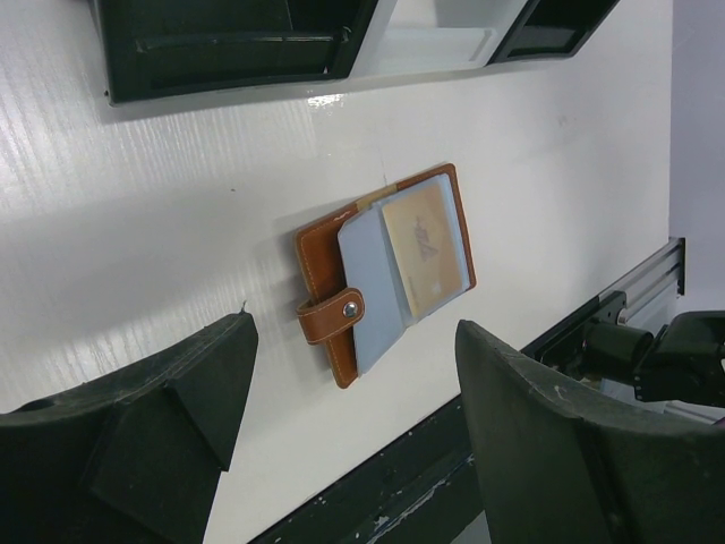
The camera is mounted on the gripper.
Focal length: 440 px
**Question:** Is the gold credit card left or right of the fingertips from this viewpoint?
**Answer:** right

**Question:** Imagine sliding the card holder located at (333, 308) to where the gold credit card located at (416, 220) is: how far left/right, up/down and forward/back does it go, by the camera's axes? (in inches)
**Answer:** right 2.1, then up 2.3, then forward 2.8

